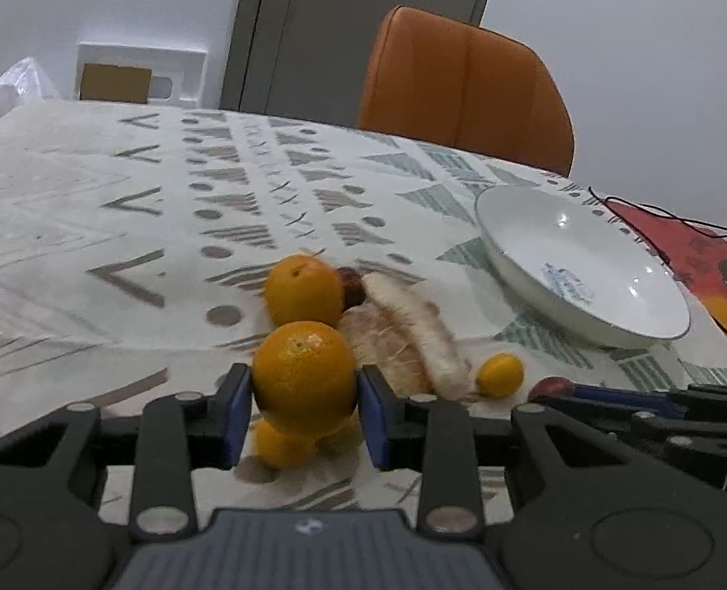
what's the gap in depth from the spot at column 303, row 412 to the spot at column 237, row 36
Measure in m.
=> Approximately 1.330 metres
what's the gap in depth from the spot at column 489, row 55 to the spot at column 604, row 59
Measure in m.
=> Approximately 0.306 metres
what's the gap in depth from the spot at column 357, row 498 to the spot at column 166, row 142
Measure in m.
=> Approximately 0.206 metres
At what distance from the camera does the spot at column 266, row 154 appear in m?
=> Approximately 0.429 metres
